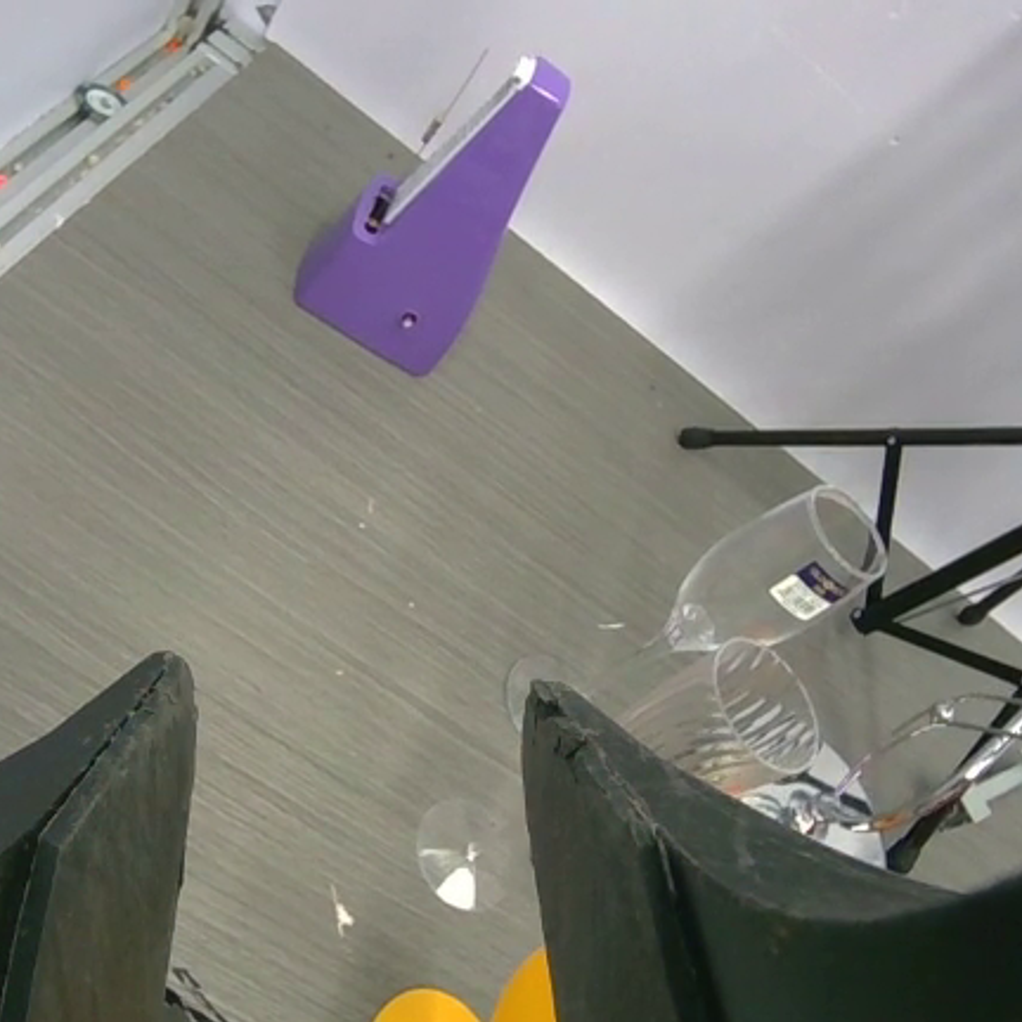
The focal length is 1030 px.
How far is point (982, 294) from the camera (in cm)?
80.7
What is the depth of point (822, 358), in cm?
88.4
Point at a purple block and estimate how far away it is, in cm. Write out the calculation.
Location: (398, 266)
Edges: (354, 340), (525, 64)
Size in pixels = sqrt((525 - 354)**2 + (340 - 64)**2) = 325 px
Real size ~ 19.8 cm
Depth = focal length * real size / size in pixels = 1030 * 19.8 / 325 = 62.8 cm
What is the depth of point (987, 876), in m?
0.77
